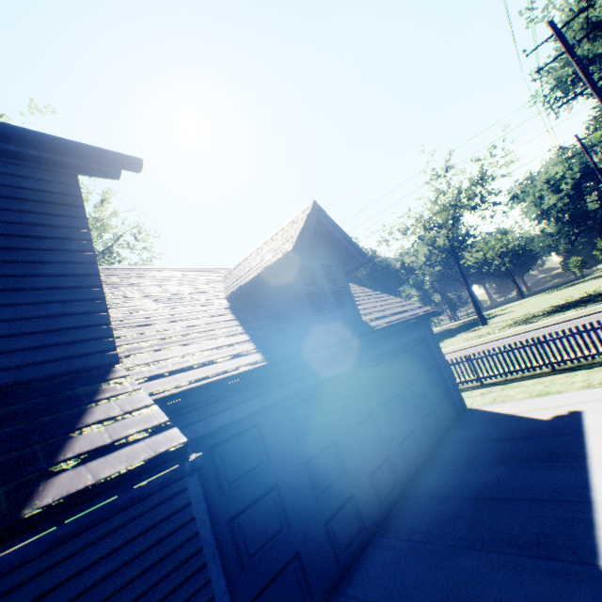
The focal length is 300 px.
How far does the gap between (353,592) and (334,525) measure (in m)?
0.81

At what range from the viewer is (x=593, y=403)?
7320 millimetres

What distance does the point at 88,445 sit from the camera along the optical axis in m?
2.42

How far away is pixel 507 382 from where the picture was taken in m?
11.5

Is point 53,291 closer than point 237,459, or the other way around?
point 53,291

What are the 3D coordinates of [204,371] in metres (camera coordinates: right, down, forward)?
(-1.37, 0.99, 4.27)

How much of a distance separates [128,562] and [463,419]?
9.30 meters

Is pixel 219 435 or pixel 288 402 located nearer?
pixel 219 435

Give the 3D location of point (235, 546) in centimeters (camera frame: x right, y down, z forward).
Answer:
(-82, 308, 377)

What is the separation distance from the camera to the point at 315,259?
781 centimetres

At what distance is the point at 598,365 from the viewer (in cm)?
980

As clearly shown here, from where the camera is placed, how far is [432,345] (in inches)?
407

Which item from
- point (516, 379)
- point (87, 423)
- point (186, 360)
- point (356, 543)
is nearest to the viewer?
point (87, 423)

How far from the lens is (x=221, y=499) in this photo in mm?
3877

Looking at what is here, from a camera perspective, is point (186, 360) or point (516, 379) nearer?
point (186, 360)

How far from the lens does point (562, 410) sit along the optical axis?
755 centimetres

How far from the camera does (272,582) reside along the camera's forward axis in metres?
3.91

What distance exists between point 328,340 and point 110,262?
2661 cm

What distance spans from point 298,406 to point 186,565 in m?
2.57

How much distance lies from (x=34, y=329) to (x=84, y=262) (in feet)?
3.24

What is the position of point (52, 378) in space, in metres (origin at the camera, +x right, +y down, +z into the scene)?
(-2.60, 0.81, 3.15)

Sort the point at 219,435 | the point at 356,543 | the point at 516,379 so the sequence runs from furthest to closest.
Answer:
the point at 516,379, the point at 356,543, the point at 219,435

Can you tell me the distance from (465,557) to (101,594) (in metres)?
4.48
